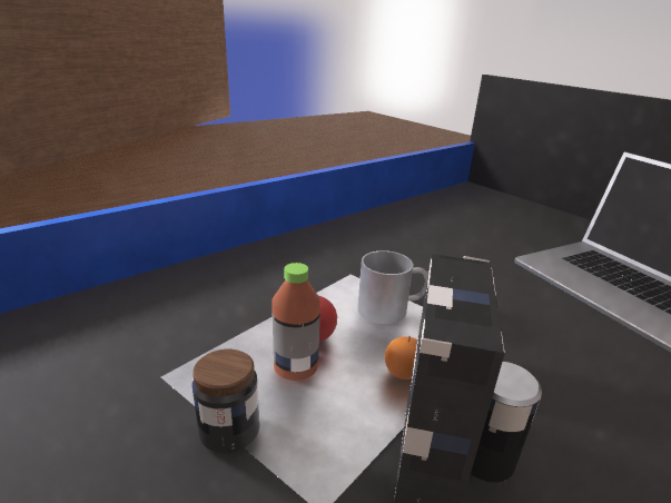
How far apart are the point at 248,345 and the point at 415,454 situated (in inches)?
13.57

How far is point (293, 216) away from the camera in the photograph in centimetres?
104.6

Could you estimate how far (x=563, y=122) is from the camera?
4.003 ft

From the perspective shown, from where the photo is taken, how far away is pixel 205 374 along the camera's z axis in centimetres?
46.8

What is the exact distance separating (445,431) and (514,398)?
93mm

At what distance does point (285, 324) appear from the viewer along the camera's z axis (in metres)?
0.568

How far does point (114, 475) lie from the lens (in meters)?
0.471

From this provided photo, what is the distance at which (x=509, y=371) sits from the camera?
45.8 centimetres

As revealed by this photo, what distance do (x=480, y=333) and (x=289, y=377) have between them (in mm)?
329

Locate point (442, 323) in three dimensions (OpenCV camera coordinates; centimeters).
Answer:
(8.7, 5.9, 36.0)

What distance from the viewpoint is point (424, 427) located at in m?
0.378

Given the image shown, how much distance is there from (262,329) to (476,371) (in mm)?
431

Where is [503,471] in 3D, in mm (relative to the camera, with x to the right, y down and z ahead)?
(180, 236, 460)

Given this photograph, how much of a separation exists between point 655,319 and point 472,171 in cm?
82.2

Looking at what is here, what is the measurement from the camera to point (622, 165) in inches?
38.82

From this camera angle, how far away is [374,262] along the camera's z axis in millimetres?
770

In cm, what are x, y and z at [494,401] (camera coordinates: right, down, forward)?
(15.6, 14.8, 42.6)
